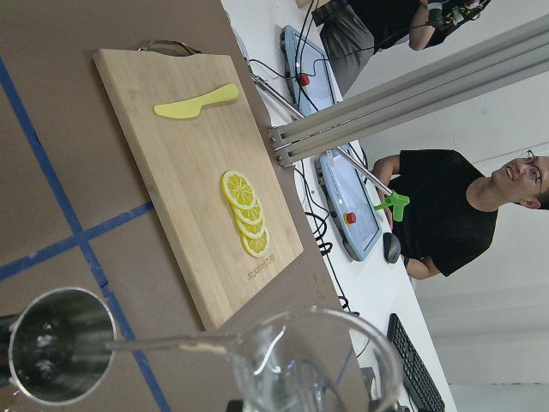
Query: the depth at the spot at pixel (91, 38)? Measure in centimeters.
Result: 43.0
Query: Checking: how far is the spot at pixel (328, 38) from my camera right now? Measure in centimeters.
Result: 146.0
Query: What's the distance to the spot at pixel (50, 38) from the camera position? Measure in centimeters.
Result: 39.0
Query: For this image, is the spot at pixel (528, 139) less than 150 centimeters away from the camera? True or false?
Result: False.
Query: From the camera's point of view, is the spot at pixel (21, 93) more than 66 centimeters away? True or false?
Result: False.
